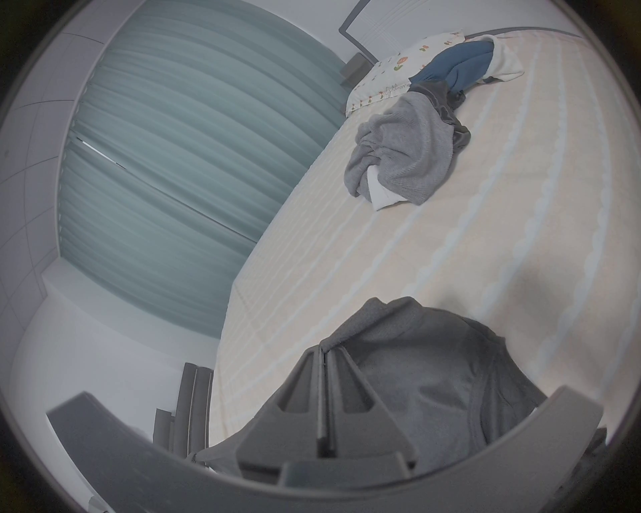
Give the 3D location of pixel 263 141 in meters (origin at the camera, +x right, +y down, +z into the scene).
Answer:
(-0.425, -0.863, 1.119)

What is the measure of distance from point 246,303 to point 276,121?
126.6cm

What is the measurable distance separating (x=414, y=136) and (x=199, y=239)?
5.532 feet

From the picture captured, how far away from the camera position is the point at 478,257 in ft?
0.48

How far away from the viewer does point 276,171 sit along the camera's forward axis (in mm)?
1257

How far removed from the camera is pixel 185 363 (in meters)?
1.52

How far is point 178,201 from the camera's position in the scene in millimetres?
1152

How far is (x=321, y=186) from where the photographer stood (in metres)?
0.65

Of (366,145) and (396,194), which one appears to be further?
(366,145)

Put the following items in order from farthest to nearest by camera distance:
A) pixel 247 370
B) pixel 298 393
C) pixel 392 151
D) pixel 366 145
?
pixel 247 370 > pixel 366 145 > pixel 392 151 > pixel 298 393

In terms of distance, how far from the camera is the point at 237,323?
73.0cm

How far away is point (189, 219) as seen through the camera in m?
1.25

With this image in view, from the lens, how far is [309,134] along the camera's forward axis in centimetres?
117.3

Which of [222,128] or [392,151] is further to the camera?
[222,128]

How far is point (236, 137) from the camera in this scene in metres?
1.05

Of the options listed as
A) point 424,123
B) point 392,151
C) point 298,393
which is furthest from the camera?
point 392,151

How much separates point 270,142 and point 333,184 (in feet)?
3.09

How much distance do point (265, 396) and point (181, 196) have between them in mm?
1542

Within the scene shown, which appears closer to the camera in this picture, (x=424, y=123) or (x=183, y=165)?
(x=424, y=123)

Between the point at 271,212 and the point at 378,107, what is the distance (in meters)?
1.09

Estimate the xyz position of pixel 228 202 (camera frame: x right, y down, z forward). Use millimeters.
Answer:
(-745, -440, 1276)

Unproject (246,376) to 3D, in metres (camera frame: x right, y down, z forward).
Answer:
(-0.222, 0.364, 0.433)

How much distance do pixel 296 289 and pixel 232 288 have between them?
1061 mm
